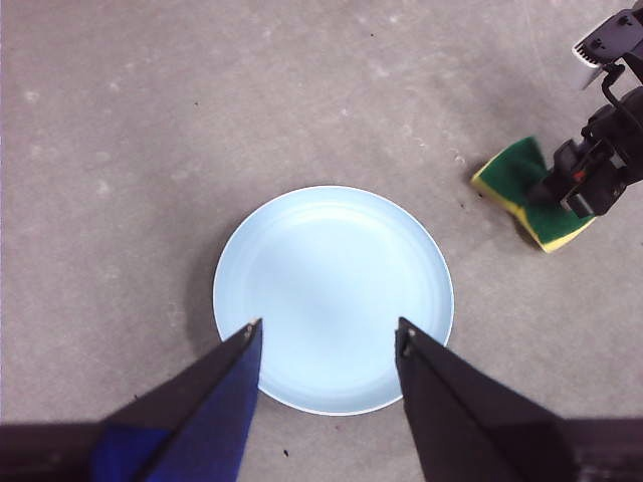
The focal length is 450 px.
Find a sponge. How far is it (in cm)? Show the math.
Pixel: (505, 180)
Opposite edges: (498, 155), (565, 243)
Span in the image = sqrt((565 - 498)**2 + (243 - 155)**2) = 111 px
Real span ~ 10.4 cm
Distance = focal length * real span / span in the image = 450 * 10.4 / 111 = 42.2 cm
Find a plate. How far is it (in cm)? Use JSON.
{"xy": [329, 261], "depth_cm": 41.8}
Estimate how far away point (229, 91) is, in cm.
50.2
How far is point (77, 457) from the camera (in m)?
0.052
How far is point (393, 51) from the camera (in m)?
0.549
